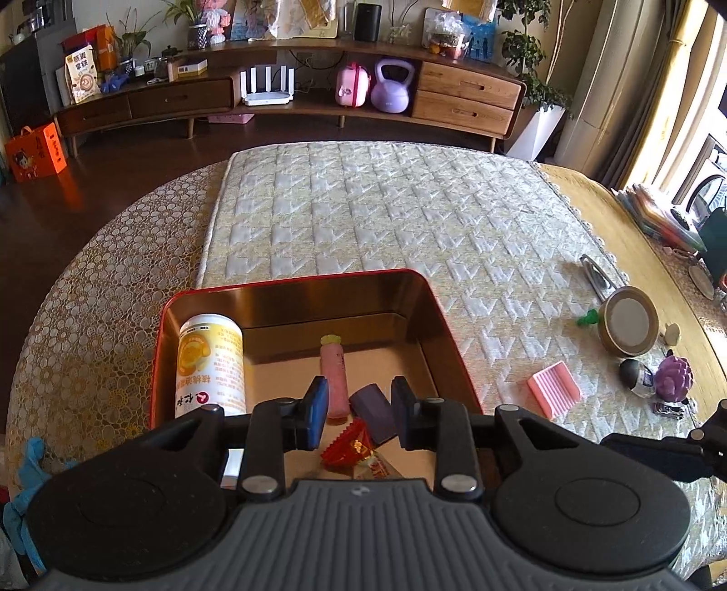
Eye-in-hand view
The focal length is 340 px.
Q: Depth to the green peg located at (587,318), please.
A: The green peg located at (587,318) is at a depth of 12.0 in.
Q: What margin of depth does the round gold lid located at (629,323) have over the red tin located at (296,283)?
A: Subtracting the depth of the red tin located at (296,283) from that of the round gold lid located at (629,323) gives 2.1 in.
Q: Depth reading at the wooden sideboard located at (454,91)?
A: The wooden sideboard located at (454,91) lies at roughly 51.2 in from the camera.
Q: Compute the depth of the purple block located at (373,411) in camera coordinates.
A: The range from the camera to the purple block located at (373,411) is 8.5 in.
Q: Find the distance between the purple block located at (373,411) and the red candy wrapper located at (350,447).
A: The vector from the purple block located at (373,411) to the red candy wrapper located at (350,447) has a length of 1.3 in.
